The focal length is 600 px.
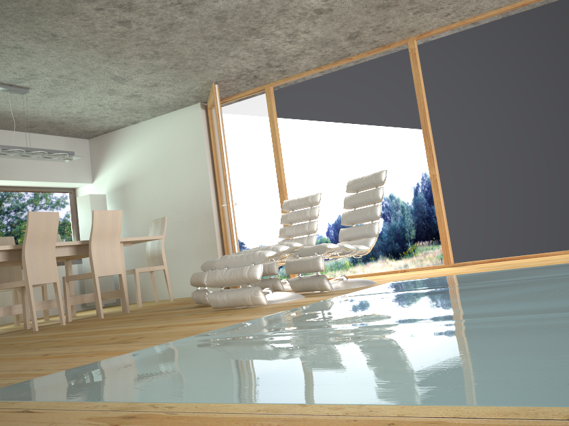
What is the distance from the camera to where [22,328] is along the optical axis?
600 cm

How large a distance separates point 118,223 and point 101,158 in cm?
307

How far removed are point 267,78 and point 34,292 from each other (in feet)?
13.3

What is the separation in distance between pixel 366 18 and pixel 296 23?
2.24ft

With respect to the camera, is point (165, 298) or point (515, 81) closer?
point (515, 81)

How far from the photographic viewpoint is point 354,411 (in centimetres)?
118

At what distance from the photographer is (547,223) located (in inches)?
220

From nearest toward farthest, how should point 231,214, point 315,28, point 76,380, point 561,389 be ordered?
point 561,389
point 76,380
point 315,28
point 231,214

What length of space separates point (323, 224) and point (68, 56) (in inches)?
127

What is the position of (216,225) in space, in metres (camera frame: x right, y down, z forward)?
(-0.85, 0.16, 7.63)

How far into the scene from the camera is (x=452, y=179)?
19.9 ft

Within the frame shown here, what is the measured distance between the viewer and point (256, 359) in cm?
197

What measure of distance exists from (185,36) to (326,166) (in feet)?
7.44

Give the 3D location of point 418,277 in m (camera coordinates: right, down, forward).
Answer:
(1.15, 0.55, 5.19)

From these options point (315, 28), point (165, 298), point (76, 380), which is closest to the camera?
point (76, 380)

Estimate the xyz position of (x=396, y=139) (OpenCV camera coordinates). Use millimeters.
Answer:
(1203, -787, 6400)

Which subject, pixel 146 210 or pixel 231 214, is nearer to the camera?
pixel 231 214

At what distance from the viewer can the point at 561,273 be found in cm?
353

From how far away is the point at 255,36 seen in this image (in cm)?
568

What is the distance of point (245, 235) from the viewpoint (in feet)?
78.4

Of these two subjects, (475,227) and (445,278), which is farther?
(475,227)

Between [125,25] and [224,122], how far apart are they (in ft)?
62.7

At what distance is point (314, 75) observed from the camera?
6.95m
